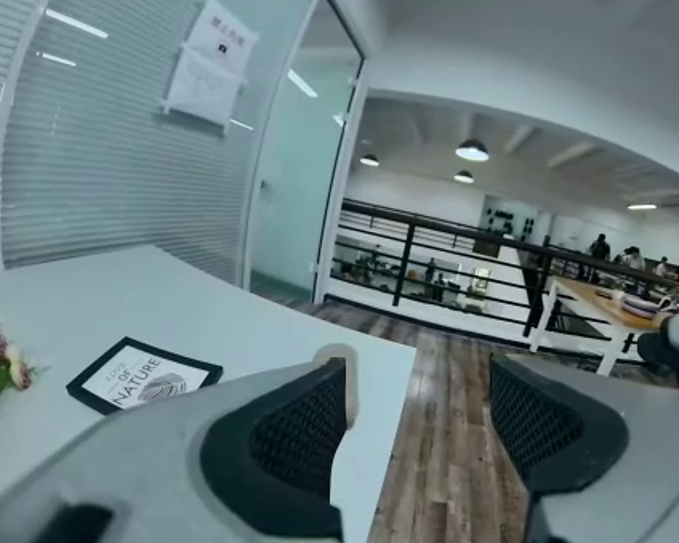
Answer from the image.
Question: Which lies at the greater depth: the paper sheet at <213, 63> or pixel <324, 76>?
Answer: pixel <324, 76>

Question: Which lies at the greater depth: pixel <417, 90> or pixel <289, 71>?
Answer: pixel <417, 90>

Question: What's the distance from my viewpoint to pixel <325, 66>?
Answer: 1.42 metres

Question: How far away does pixel <305, 95> sit from the point where this was shot?
Answer: 1.40 metres

